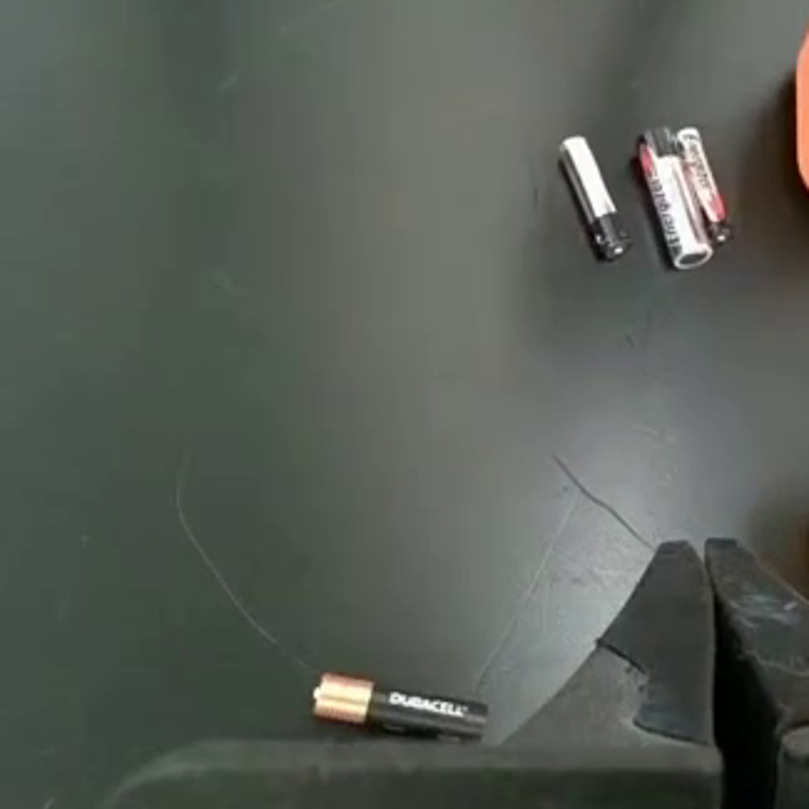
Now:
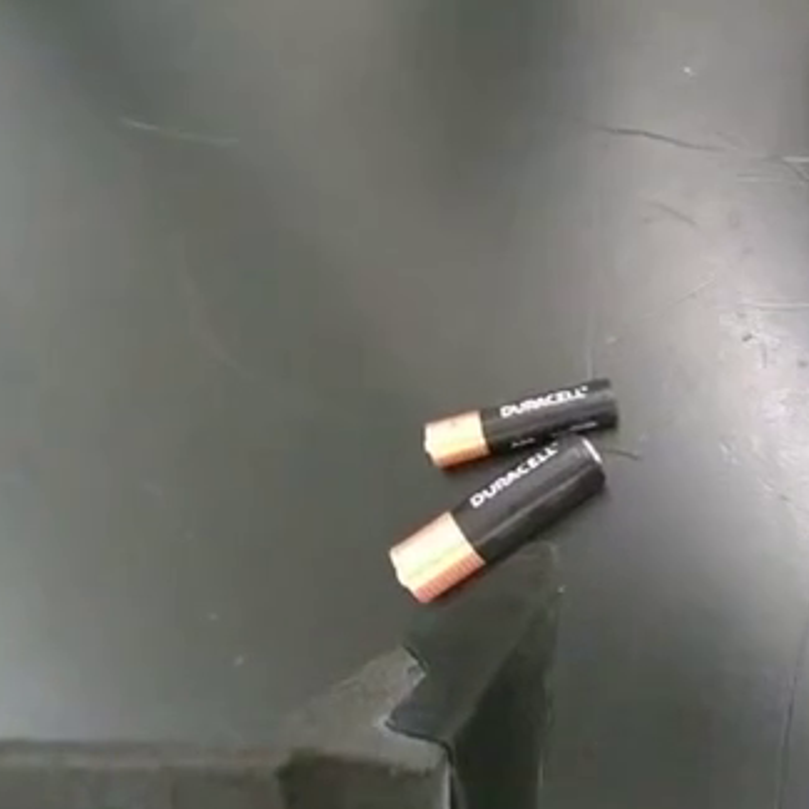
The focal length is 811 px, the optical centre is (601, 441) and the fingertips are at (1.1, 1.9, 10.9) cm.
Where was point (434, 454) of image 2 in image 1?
[318, 701]
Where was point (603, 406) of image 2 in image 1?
[474, 728]
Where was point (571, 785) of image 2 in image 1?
out of view
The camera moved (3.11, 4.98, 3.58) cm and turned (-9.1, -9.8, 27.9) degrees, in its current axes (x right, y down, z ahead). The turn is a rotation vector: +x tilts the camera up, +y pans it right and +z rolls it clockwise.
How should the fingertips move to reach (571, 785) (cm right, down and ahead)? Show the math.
Same point in image 1: out of view, so can't triangulate
Estimated depth ~ 17.2 cm
Right of the camera = (x - centre x) * depth / focal length = (571 - 601) * 17.2 / 811 = -0.6 cm
Down from the camera = (y - centre y) * depth / focal length = (785 - 441) * 17.2 / 811 = 7.3 cm
Offset = (right, down, depth) - fingertips = (-0.6, 7.3, 17.2) - (1.1, 1.9, 10.9) = (-1.7, 5.4, 6.3) cm
Is that point where the fingertips would close? no
